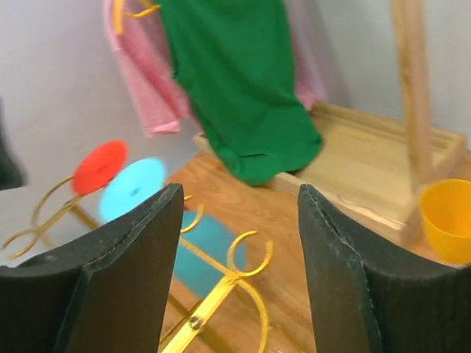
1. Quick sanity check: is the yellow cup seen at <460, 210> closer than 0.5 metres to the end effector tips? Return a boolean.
true
